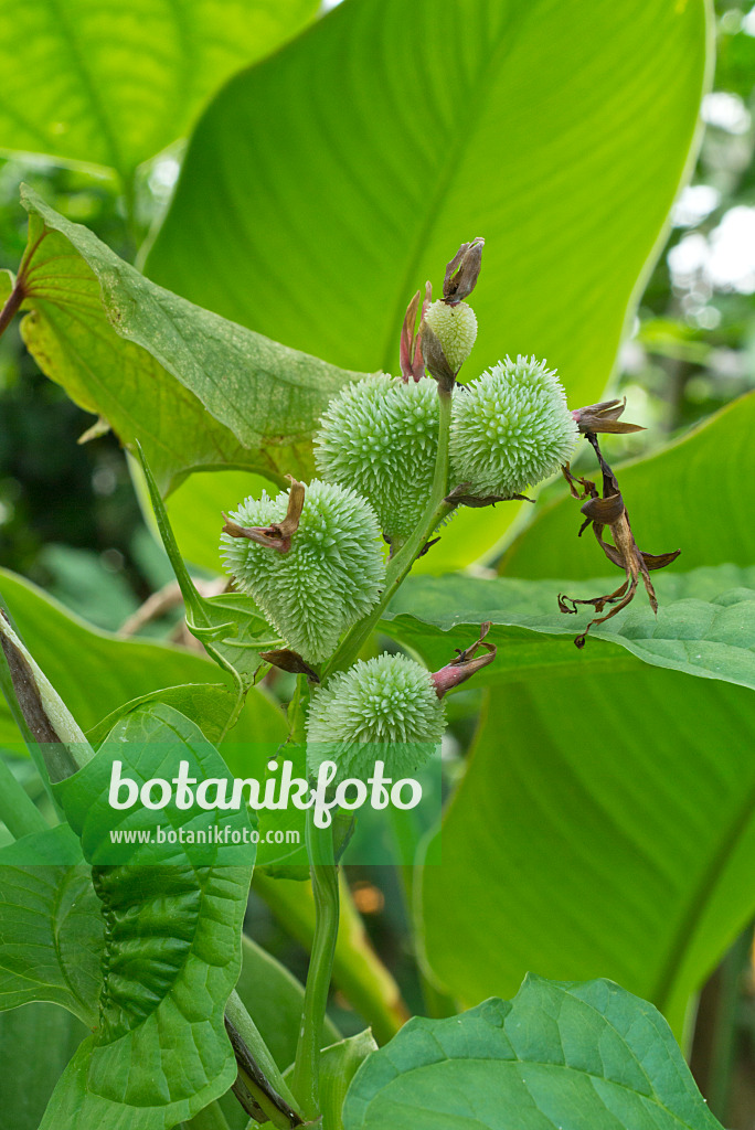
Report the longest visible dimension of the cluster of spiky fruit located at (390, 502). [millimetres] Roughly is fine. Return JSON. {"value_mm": 86}
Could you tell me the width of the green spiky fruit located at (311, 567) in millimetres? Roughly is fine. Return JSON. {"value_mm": 27}
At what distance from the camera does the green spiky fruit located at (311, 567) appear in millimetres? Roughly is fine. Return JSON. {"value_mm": 196}
